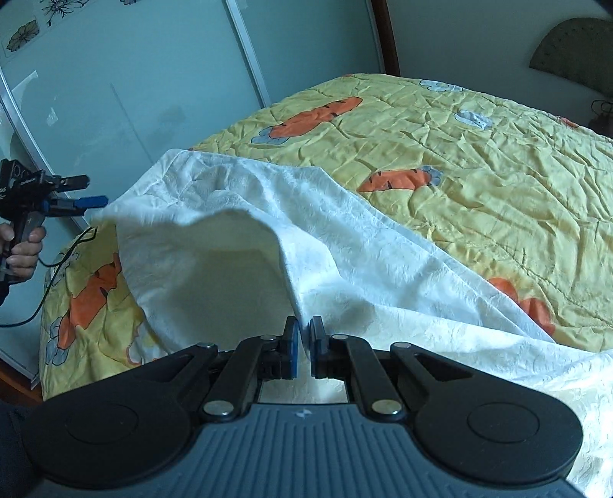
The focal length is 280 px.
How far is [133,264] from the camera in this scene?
28.5cm

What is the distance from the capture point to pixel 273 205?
304 mm

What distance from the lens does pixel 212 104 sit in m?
0.836

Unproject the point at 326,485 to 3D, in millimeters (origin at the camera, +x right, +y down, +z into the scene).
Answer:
(4, 38, 36)

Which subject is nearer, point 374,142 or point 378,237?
point 378,237

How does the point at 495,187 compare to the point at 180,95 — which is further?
the point at 180,95

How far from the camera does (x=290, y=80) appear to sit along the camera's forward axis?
99.1 centimetres

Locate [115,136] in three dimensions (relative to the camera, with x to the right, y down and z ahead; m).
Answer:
(-0.561, -0.353, 0.675)

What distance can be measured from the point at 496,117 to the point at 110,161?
3.191ft

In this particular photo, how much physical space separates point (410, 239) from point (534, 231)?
13.1 cm

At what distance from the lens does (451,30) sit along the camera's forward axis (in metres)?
0.882

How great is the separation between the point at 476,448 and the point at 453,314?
0.491ft

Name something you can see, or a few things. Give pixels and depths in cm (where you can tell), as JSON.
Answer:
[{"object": "yellow quilt", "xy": [479, 161], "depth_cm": 29.3}, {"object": "black cable", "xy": [46, 294]}]

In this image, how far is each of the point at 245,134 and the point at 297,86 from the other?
2.273 feet

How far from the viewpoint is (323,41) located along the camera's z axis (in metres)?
0.994

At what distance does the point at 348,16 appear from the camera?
99.5 centimetres

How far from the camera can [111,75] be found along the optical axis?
0.573m

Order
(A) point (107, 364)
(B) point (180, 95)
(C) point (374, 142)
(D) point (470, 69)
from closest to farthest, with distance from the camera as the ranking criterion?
(A) point (107, 364), (C) point (374, 142), (B) point (180, 95), (D) point (470, 69)
